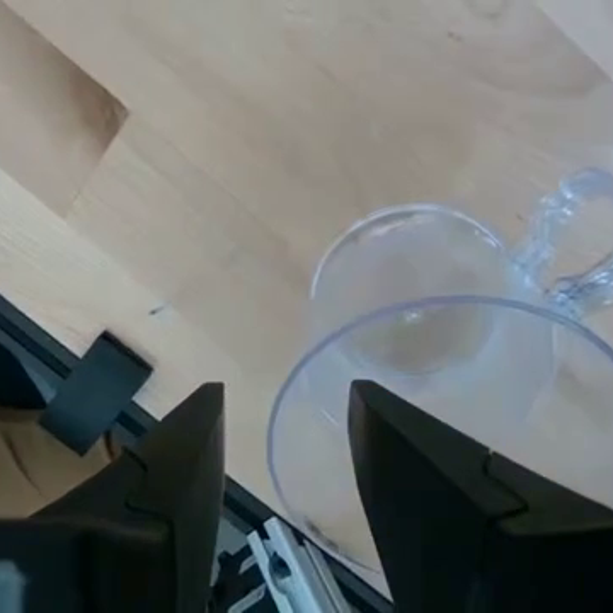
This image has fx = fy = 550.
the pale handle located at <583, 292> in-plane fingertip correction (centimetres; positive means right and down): [+9.7, -0.1]
